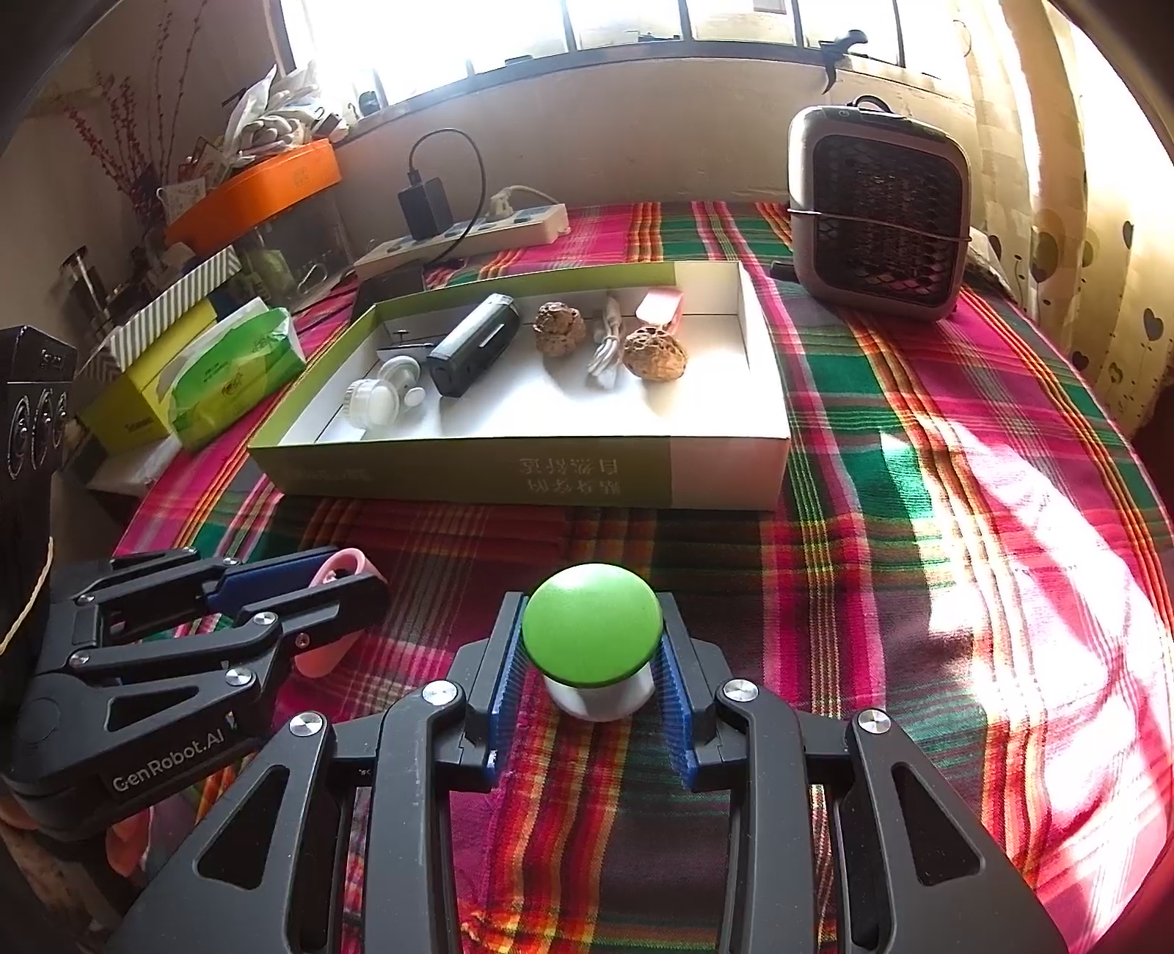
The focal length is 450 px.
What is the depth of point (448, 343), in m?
0.220
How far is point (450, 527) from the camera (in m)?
0.174
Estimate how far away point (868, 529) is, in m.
0.138
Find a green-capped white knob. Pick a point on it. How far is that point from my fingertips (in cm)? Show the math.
Where the fingertips would meet: pixel (587, 617), depth ≈ 12.9 cm
Green-capped white knob: pixel (591, 635), depth ≈ 10.0 cm
Forward = object depth − fingertip depth = 10.0 − 12.9 = -2.9 cm
Right of the fingertips ≈ 0.1 cm
Down from the fingertips ≈ -0.4 cm
Straight-line distance = √(forward² + right² + down²) = √((-2.9)² + 0.1² + (-0.4)²) = 2.9 cm
